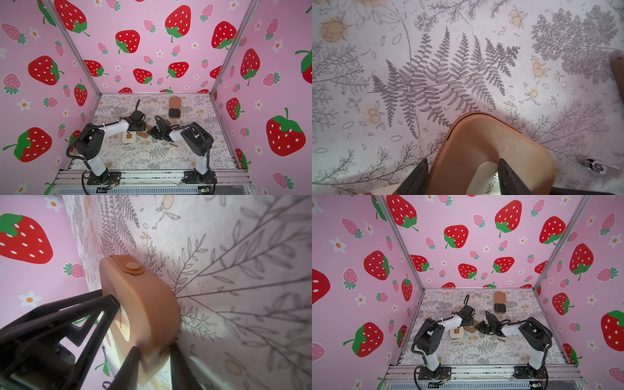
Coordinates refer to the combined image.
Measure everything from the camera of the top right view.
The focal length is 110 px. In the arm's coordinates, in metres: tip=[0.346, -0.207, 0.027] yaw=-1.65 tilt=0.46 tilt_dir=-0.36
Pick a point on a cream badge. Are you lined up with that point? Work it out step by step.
Cream badge: pixel (486, 170)
Going straight down, the gripper lands at: (462, 152)
Offset right in the image ≈ 0.016 m
Offset up in the image ≈ -0.001 m
Image right, in the arm's axes = (cos(yaw), sin(yaw)) = (cos(-1.65), sin(-1.65)) = (-0.079, -0.997)
Image up, in the arm's axes = (-sin(yaw), cos(yaw)) = (0.997, -0.079)
Move = offset right × image right + offset up × image up = 0.016 × (-0.079, -0.997) + (-0.001) × (0.997, -0.079) = (-0.002, -0.016) m
Goal = tip + move = (0.346, -0.207) + (-0.002, -0.016) = (0.344, -0.223) m
Distance to move = √((-0.002)² + (-0.016)²) = 0.016 m
Lined up (within 0.02 m)? 0.016 < 0.02, so yes
